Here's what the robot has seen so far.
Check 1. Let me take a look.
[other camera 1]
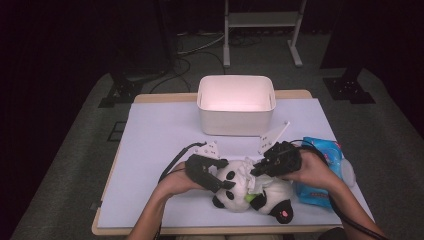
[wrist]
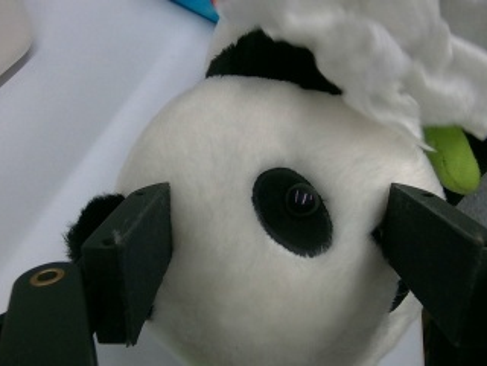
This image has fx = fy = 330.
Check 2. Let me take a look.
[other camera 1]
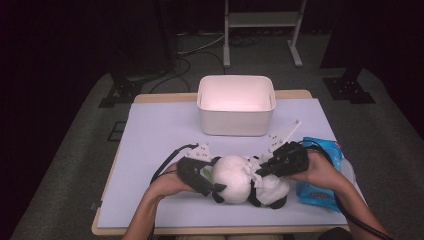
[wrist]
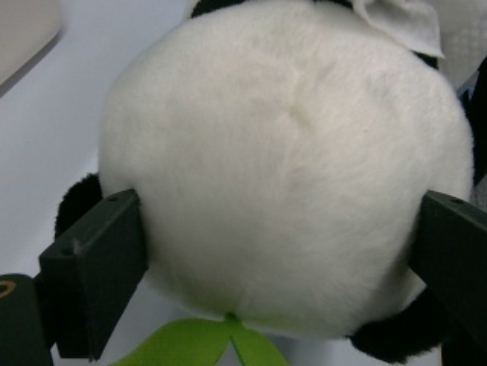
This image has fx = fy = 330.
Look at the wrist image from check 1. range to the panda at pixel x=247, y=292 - 0.102 m.
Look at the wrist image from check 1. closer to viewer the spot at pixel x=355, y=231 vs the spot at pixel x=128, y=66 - The spot at pixel x=355, y=231.
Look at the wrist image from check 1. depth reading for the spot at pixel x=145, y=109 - 0.248 m.
